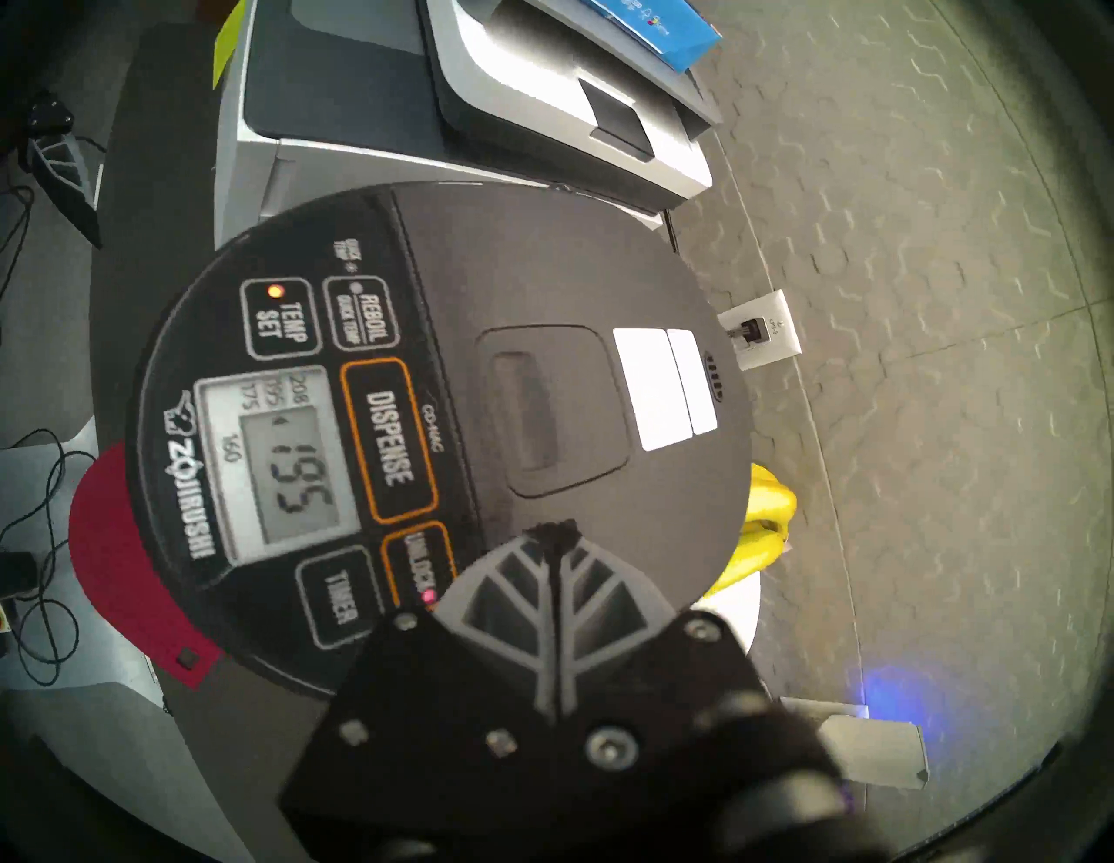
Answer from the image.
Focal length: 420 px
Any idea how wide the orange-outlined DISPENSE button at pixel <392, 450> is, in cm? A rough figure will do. 2 cm
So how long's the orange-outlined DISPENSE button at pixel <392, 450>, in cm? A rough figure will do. 4 cm
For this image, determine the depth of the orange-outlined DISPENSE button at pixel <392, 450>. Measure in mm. 112 mm
